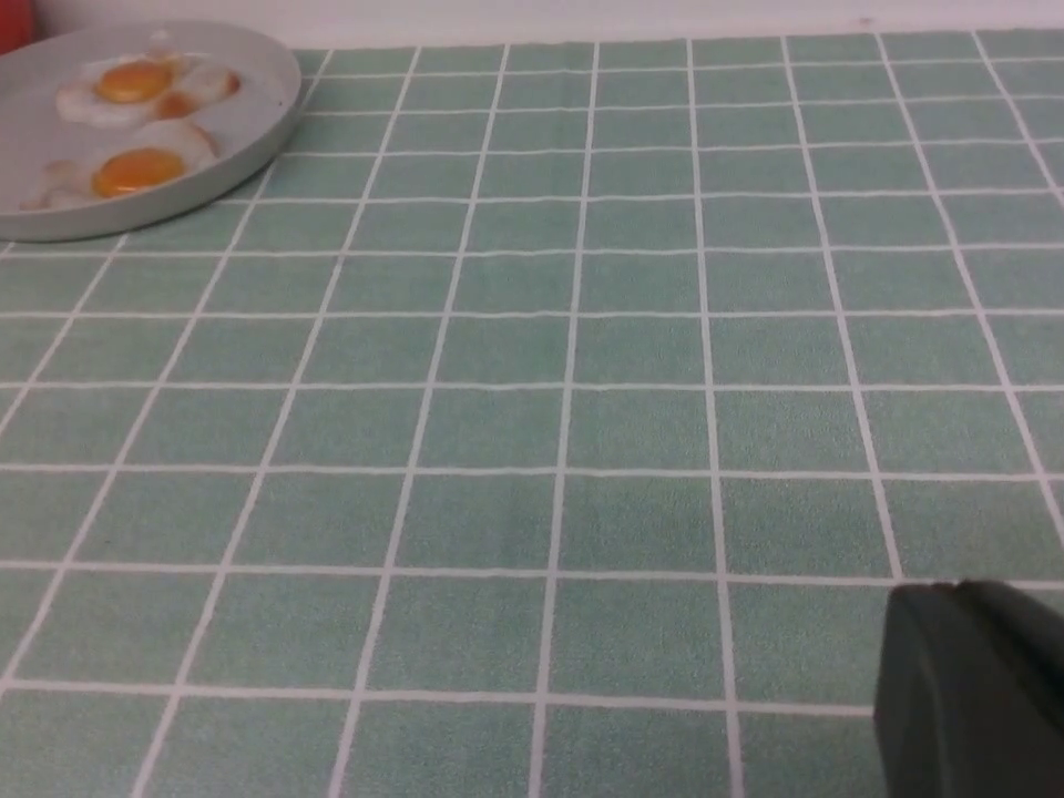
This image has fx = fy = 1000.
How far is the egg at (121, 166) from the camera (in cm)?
42.8
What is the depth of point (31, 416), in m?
0.350
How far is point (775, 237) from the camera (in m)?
0.402
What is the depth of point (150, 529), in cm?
30.9
